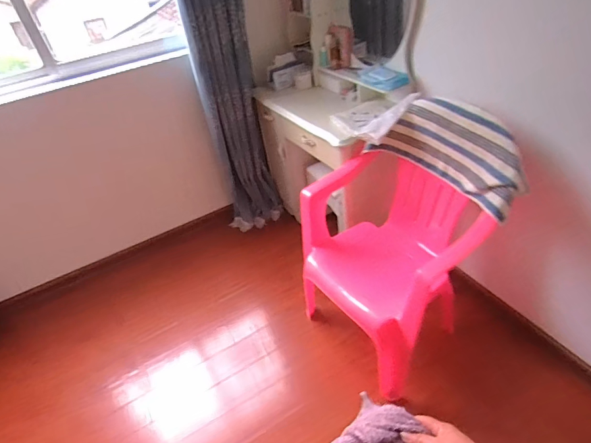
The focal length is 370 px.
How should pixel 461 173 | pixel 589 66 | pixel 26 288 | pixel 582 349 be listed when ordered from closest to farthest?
1. pixel 589 66
2. pixel 461 173
3. pixel 582 349
4. pixel 26 288

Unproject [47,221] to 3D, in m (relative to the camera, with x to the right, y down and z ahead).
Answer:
(-1.209, -0.002, 1.807)

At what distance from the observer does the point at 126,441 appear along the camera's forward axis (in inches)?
56.92

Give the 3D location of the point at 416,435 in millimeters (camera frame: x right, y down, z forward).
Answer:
(163, 287, 498)

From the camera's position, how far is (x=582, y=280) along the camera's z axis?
4.476 ft

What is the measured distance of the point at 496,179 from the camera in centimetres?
108.5

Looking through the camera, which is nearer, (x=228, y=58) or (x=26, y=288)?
(x=228, y=58)

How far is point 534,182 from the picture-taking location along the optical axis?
4.293 feet

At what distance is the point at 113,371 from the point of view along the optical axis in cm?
164.0

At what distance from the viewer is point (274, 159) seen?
6.484ft

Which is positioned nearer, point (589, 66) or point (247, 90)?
point (589, 66)

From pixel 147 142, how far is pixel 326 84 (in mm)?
983

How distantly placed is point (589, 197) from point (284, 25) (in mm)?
1416

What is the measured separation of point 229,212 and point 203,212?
0.499 ft

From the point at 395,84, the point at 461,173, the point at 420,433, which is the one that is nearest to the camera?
the point at 420,433

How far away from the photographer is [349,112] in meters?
1.442

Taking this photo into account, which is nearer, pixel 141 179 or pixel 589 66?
pixel 589 66

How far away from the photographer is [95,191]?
6.278ft

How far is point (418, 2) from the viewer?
1193 mm

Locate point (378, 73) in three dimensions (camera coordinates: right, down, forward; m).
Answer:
(0.310, -0.553, 1.383)

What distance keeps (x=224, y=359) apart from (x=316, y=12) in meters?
1.531

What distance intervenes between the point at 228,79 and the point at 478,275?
59.54 inches

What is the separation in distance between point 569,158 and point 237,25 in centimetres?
130.3
